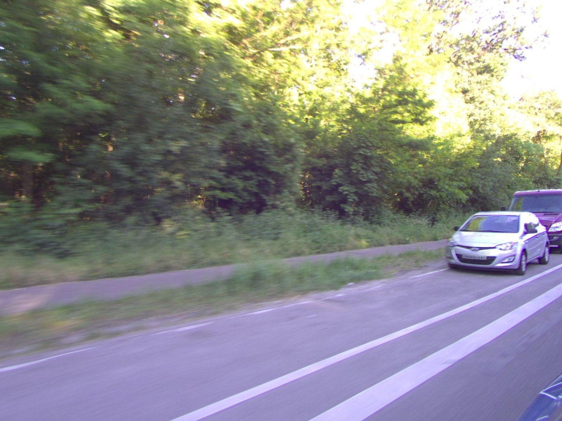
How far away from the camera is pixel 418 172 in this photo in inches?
838

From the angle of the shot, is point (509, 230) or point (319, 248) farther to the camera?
point (319, 248)

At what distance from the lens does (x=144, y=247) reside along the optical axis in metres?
9.09

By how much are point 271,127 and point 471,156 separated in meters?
13.6

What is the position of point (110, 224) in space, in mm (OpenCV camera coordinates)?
(-4583, 371, 9773)

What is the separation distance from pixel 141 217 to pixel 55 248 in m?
2.27

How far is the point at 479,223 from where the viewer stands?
11565 mm

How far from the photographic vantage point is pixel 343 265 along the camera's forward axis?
371 inches

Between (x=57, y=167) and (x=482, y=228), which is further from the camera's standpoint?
(x=482, y=228)

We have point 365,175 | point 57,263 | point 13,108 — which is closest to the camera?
point 57,263

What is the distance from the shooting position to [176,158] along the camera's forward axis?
1088cm

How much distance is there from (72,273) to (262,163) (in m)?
7.93

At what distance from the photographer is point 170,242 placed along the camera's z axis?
927 centimetres

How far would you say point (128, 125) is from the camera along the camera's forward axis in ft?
31.4

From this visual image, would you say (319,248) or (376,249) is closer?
(319,248)

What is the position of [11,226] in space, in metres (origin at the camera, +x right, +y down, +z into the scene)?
(-5.98, 0.36, 7.88)

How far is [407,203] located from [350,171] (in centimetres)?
603

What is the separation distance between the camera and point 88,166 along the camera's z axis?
9.48 metres

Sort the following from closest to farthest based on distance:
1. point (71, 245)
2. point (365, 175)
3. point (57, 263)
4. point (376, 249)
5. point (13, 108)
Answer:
point (57, 263)
point (71, 245)
point (13, 108)
point (376, 249)
point (365, 175)

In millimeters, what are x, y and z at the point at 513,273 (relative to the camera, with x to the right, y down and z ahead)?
(5364, 1415, 9249)

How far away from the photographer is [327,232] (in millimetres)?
13226

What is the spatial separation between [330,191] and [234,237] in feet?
26.3

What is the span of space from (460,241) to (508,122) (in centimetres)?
3159
